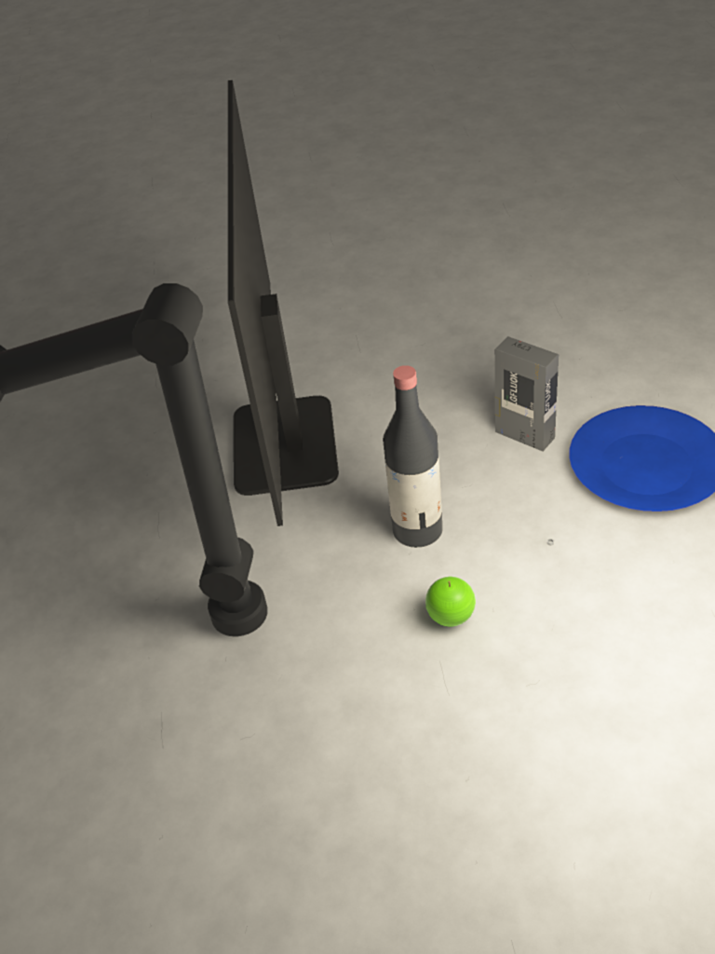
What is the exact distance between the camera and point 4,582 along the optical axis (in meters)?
1.573

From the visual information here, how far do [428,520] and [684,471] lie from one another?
0.414m

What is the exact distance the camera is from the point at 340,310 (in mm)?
1996

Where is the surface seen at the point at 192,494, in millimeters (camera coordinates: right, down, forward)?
(-205, 21, 1287)

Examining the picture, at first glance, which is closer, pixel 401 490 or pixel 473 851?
pixel 473 851

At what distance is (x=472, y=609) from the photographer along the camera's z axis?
1407mm

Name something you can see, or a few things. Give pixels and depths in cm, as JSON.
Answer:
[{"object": "box", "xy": [525, 392], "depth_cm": 160.3}, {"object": "monitor", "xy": [266, 359], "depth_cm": 153.9}]

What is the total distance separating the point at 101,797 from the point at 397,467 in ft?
1.886

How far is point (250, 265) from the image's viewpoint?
58.16 inches

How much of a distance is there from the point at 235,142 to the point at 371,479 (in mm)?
549

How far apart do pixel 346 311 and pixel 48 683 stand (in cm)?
91.7

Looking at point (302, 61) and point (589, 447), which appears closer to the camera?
point (589, 447)

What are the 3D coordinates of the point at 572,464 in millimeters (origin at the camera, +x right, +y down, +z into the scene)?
(332, -19, 1605)

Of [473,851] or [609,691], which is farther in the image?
[609,691]

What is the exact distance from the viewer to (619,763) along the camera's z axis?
1.260m

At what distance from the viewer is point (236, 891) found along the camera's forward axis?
3.914 ft

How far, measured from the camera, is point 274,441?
147.3 cm

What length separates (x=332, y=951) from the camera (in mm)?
1133
